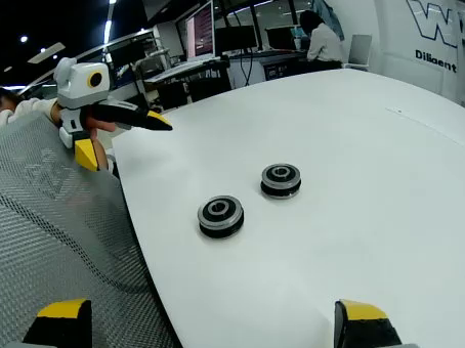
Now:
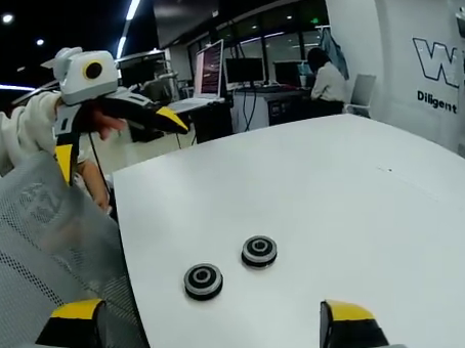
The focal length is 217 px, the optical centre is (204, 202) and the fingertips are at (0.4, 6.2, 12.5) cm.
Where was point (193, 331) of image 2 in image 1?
[211, 274]
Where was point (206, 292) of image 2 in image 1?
[224, 226]
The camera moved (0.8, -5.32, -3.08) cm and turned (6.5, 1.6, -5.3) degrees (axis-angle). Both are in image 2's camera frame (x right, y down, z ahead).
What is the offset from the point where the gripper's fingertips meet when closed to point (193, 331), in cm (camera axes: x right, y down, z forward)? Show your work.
Match in image 1: (211, 274)
Lens distortion: too large to triangulate
Depth by eye ≈ 19.2 cm
Right of the camera ≈ -1.2 cm
Down from the camera ≈ 13.0 cm
From the fingertips = (right, down, depth) − fingertips = (-1.2, 13.0, 19.2) − (0.4, 6.2, 12.5) = (-1.6, 6.8, 6.7) cm
Between the fingers? no
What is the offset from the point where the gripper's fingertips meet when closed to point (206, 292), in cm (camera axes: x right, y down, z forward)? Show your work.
Match in image 1: (224, 226)
Lens distortion: too large to triangulate
Depth by eye ≈ 21.6 cm
Right of the camera ≈ 0.2 cm
Down from the camera ≈ 9.6 cm
From the fingertips = (right, down, depth) − fingertips = (0.2, 9.6, 21.6) − (0.4, 6.2, 12.5) = (-0.2, 3.4, 9.1) cm
Between the fingers? no
